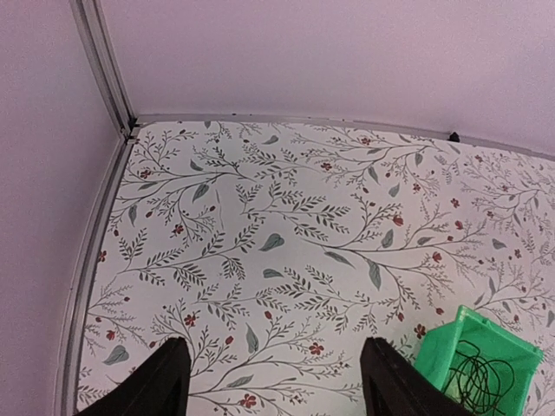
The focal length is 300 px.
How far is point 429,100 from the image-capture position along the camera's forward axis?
1.468ft

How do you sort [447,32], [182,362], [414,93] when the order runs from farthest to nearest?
[414,93] > [447,32] > [182,362]

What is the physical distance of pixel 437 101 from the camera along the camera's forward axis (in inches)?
17.62

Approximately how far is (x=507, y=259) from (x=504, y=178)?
17.7cm

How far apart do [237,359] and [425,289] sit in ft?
0.783

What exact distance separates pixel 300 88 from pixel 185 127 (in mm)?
193

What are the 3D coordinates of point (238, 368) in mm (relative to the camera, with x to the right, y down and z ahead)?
(-38, 170, 271)

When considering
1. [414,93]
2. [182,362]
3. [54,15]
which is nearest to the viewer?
[182,362]

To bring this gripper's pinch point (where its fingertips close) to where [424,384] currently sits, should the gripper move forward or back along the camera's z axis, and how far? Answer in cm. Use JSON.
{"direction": "back", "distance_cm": 3.3}

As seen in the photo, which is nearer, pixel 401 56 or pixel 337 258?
pixel 337 258

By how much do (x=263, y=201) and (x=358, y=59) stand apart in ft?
0.834

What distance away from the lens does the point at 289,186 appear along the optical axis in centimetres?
39.6

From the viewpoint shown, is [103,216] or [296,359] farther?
[103,216]

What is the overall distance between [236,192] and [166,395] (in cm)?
32.2

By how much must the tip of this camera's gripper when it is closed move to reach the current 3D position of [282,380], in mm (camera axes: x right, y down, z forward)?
(7, 129, 174)

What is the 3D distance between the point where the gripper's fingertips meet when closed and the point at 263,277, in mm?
236

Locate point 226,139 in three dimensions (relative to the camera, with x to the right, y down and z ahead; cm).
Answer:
(-7.3, -9.8, 43.6)

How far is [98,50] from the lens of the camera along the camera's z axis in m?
0.340

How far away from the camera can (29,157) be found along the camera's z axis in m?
0.252

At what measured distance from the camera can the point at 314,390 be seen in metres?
0.263

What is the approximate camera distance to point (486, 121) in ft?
1.549

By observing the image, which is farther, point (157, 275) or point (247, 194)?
point (247, 194)

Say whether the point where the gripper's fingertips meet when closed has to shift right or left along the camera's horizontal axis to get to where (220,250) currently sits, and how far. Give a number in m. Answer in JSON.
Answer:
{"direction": "left", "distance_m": 0.064}

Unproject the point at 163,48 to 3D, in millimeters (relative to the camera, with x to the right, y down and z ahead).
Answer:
(-163, -227, 373)

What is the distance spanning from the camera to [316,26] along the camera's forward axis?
13.83 inches

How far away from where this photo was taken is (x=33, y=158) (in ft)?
0.849

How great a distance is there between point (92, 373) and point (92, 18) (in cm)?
44.8
